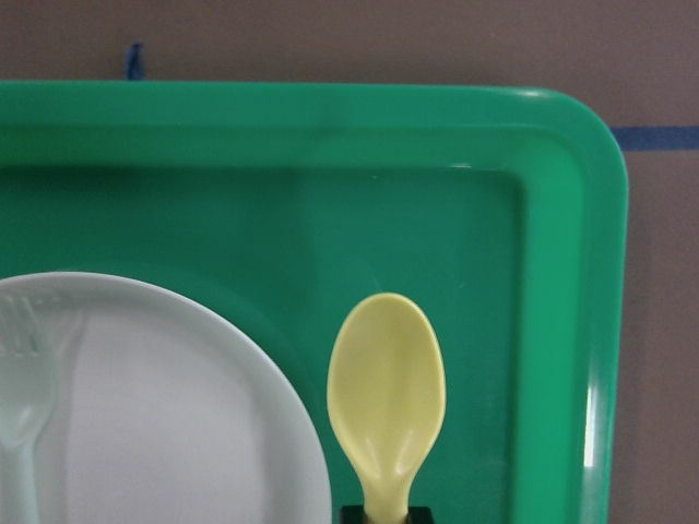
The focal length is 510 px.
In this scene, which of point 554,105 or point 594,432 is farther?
point 594,432

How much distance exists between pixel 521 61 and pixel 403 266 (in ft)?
0.31

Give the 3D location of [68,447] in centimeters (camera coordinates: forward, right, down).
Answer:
(20.2, -11.2, 7.3)

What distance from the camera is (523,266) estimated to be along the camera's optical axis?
21.1cm

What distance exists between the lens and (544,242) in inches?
8.17

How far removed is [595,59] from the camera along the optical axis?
0.675ft

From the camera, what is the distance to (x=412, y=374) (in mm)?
148

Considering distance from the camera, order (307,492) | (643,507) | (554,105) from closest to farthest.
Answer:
1. (554,105)
2. (307,492)
3. (643,507)

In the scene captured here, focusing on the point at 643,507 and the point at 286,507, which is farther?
the point at 643,507

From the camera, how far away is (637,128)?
21.0 centimetres

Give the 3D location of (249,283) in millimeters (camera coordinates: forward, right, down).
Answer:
(206, -41, 8)

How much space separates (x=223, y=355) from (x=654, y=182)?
0.19 metres

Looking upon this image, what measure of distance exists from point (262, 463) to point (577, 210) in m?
0.16

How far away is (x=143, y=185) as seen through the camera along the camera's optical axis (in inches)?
7.89

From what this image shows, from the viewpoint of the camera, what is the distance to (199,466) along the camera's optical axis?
204 mm

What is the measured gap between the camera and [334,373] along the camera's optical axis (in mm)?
150

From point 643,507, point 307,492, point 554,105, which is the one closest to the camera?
point 554,105

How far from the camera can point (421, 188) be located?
20.6 cm

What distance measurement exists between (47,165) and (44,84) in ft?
0.14

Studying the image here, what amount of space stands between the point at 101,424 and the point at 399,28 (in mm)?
197

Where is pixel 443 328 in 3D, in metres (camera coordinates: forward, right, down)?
(0.212, 0.040, 0.027)

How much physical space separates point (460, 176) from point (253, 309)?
0.10 m

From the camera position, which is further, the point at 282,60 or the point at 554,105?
the point at 282,60
